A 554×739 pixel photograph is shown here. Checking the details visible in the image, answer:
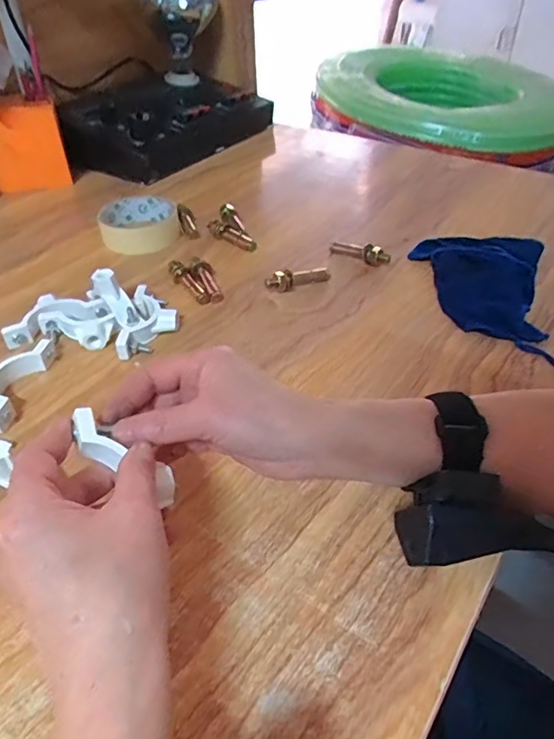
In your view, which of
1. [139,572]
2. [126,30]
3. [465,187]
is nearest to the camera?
[139,572]

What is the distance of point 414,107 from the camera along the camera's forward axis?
3.026 ft

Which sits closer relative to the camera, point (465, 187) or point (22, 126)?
point (22, 126)

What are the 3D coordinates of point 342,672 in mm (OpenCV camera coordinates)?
(32, 146, 256)

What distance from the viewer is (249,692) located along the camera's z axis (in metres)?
0.250

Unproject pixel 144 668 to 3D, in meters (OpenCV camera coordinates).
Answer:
(-0.046, 0.105, 0.185)

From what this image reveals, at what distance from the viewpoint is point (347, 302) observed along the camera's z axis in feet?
1.612

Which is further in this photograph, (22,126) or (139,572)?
(22,126)

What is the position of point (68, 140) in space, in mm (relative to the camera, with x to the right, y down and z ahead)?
(-303, -332, 769)

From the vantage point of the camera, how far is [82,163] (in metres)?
0.768

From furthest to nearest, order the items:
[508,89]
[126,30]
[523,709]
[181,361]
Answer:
[508,89], [126,30], [523,709], [181,361]

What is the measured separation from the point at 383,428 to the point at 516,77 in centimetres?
115.8

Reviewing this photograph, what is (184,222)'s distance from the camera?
1.986 feet

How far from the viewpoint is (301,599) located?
0.929 feet

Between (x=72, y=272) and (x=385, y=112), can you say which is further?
(x=385, y=112)

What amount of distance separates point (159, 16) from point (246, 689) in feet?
3.151

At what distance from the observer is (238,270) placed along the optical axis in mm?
546

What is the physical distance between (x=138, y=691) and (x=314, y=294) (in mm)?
379

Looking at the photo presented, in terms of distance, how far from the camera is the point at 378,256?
0.540 meters

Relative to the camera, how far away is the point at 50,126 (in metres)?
0.675

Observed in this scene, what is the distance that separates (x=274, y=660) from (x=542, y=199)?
67.0 centimetres

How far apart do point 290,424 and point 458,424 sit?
0.095 meters

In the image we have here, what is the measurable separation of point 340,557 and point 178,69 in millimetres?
889
